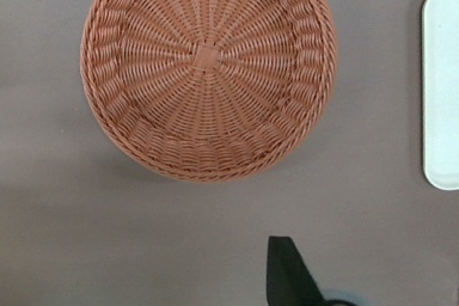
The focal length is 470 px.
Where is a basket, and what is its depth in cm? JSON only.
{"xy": [209, 41], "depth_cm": 56.7}
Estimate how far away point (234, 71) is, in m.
0.573
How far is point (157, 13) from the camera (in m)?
0.562
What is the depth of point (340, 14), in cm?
57.1
